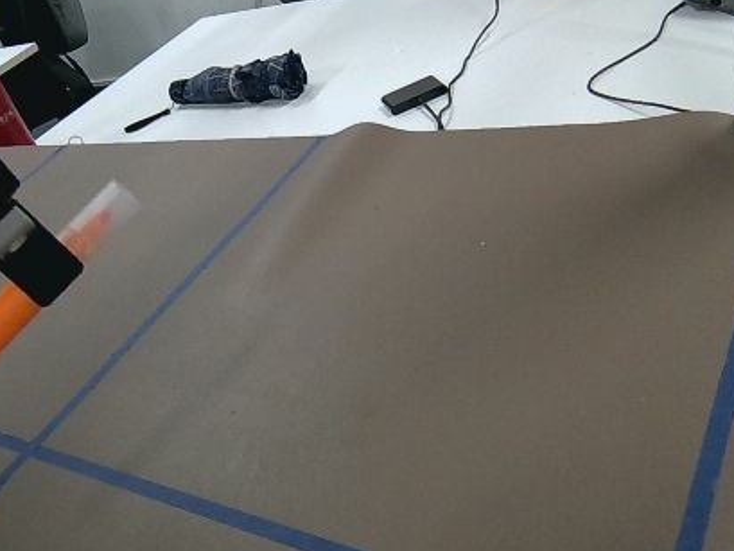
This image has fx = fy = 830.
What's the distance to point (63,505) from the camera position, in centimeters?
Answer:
49.0 centimeters
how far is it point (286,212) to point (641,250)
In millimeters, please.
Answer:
297 millimeters
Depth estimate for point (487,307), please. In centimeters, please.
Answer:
51.9 centimeters
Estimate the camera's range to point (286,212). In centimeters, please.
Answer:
69.7 centimeters
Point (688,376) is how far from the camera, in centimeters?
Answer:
43.1 centimeters
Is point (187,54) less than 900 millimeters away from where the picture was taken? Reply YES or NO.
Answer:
NO
